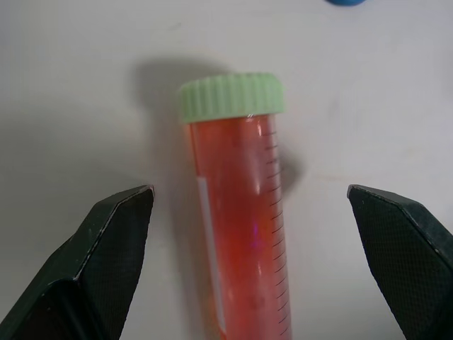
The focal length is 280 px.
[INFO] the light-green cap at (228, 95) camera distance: 8.9 cm.
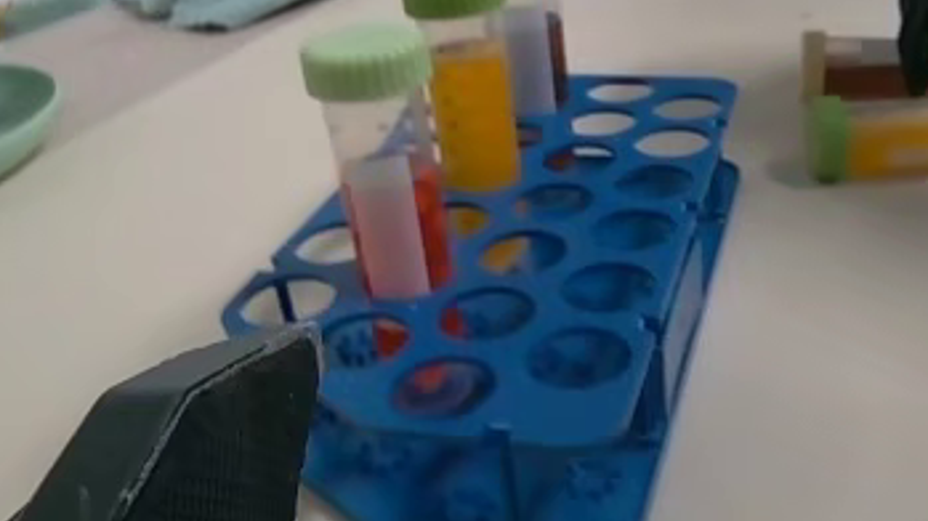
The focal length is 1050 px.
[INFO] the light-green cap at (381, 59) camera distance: 28.6 cm.
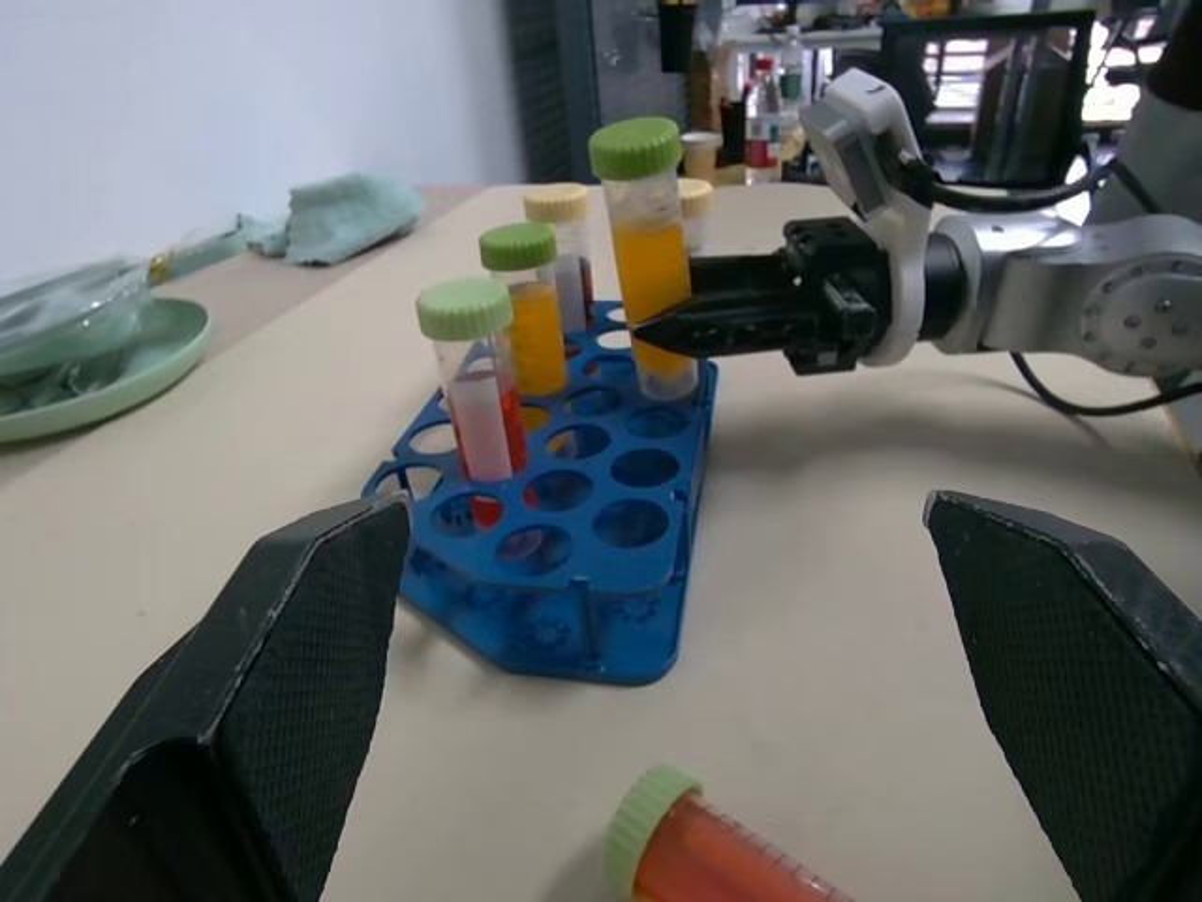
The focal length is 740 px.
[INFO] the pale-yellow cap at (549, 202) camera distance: 39.3 cm.
